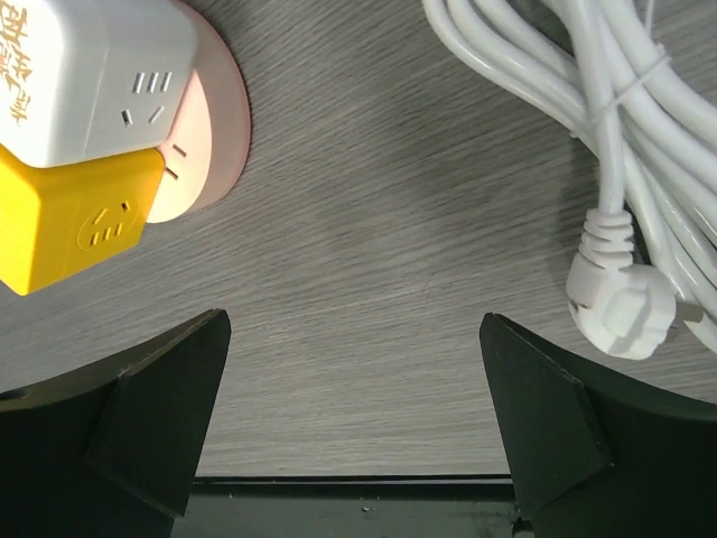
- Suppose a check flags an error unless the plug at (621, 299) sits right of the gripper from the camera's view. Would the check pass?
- yes
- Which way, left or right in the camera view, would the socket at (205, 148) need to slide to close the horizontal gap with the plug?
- right
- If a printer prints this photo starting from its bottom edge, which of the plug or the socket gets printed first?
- the plug
